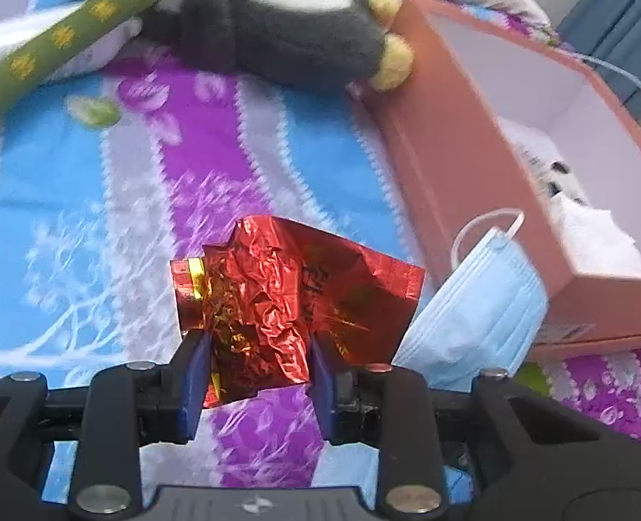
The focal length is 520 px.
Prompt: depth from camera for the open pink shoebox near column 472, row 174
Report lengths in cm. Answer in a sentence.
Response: The z-distance from the camera to the open pink shoebox near column 472, row 174 is 38.1 centimeters.

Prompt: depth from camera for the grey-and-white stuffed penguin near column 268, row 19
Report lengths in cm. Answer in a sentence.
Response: The z-distance from the camera to the grey-and-white stuffed penguin near column 268, row 19 is 40.3 centimeters.

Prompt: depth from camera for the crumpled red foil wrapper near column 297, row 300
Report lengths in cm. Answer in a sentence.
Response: The z-distance from the camera to the crumpled red foil wrapper near column 297, row 300 is 15.5 centimeters.

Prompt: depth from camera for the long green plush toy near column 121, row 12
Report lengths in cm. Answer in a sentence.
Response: The z-distance from the camera to the long green plush toy near column 121, row 12 is 33.5 centimeters.

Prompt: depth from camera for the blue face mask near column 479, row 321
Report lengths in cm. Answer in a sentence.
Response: The z-distance from the camera to the blue face mask near column 479, row 321 is 23.0 centimeters.

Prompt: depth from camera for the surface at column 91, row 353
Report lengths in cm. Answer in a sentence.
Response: The z-distance from the camera to the surface at column 91, row 353 is 26.6 centimeters.

